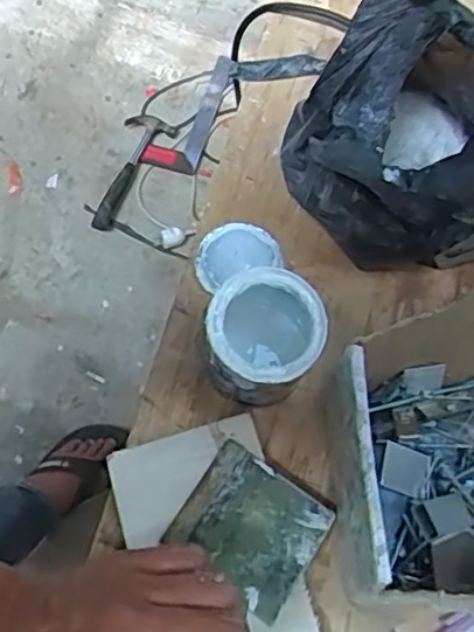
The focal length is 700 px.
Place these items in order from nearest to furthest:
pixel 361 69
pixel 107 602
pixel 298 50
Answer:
pixel 107 602, pixel 361 69, pixel 298 50

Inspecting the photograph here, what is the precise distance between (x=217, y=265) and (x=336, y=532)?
19.2 centimetres

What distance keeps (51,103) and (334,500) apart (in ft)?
3.90

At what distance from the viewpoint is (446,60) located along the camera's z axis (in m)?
0.47

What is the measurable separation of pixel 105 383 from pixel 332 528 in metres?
0.84

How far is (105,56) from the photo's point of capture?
1494mm

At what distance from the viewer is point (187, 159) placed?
4.533 feet

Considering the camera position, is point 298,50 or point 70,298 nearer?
point 298,50

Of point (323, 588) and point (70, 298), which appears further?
point (70, 298)

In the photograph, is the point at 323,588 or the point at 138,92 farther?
the point at 138,92

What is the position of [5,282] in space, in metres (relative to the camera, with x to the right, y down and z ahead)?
(-0.426, -0.063, 1.294)

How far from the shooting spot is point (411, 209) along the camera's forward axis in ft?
1.29

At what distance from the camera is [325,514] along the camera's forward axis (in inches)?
17.57

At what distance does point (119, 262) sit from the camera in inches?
51.44

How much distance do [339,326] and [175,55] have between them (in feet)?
3.78

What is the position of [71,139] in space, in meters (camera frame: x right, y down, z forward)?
(-0.337, -0.359, 1.404)

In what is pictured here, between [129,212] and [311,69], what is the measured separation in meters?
0.82

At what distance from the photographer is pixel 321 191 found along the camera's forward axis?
19.11 inches

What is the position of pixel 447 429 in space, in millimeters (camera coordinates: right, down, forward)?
(134, 71, 460)

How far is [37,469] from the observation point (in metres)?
1.16

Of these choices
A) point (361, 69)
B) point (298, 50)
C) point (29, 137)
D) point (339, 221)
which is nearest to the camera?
point (361, 69)

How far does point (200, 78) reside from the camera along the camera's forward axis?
1.43m

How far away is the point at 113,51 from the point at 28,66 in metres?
0.19
